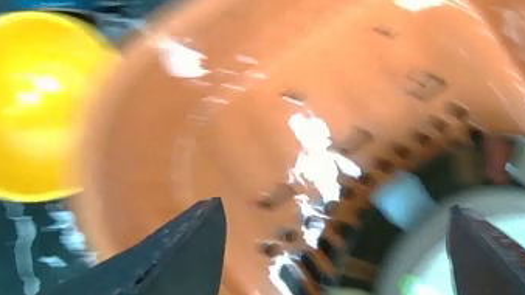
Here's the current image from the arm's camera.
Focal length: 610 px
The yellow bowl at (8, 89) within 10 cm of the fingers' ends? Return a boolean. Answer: False
